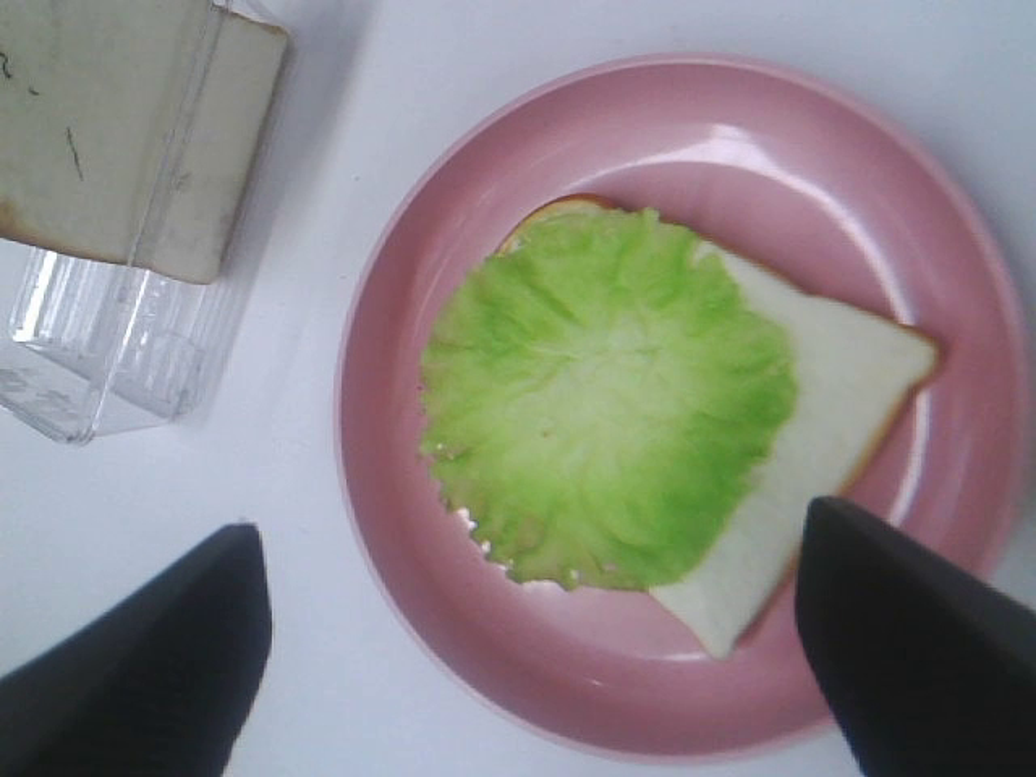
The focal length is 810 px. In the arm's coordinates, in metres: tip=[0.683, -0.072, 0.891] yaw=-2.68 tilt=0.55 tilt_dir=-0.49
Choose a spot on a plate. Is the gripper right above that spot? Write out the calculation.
Plate: at (753, 154)
Spot straight below the gripper: (649, 495)
Error right in the image ≈ 0.030 m
Error up in the image ≈ 0.103 m
Image right, in the arm's axes = (cos(yaw), sin(yaw)) = (cos(-2.68), sin(-2.68)) = (-0.895, -0.445)
Image up, in the arm's axes = (-sin(yaw), cos(yaw)) = (0.445, -0.895)
Move = error right * image right + error up * image up = 0.030 * (-0.895, -0.445) + 0.103 * (0.445, -0.895) = (0.019, -0.106) m
Goal = tip + move = (0.683, -0.072) + (0.019, -0.106) = (0.702, -0.178) m
Length of the move = sqrt(0.019^2 + (-0.106)^2) = 0.108 m
Lined up (within 0.02 m)? 0.108 >= 0.02, so no
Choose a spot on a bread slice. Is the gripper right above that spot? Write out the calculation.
Bread slice: at (861, 363)
Spot straight below the gripper: (649, 495)
Error right in the image ≈ 0.058 m
Error up in the image ≈ 0.038 m
Image right, in the arm's axes = (cos(yaw), sin(yaw)) = (cos(-2.68), sin(-2.68)) = (-0.895, -0.445)
Image up, in the arm's axes = (-sin(yaw), cos(yaw)) = (0.445, -0.895)
Move = error right * image right + error up * image up = 0.058 * (-0.895, -0.445) + 0.038 * (0.445, -0.895) = (-0.035, -0.060) m
Goal = tip + move = (0.683, -0.072) + (-0.035, -0.060) = (0.648, -0.132) m
Length of the move = sqrt((-0.035)^2 + (-0.060)^2) = 0.069 m
Lined up (within 0.02 m)? 0.069 >= 0.02, so no
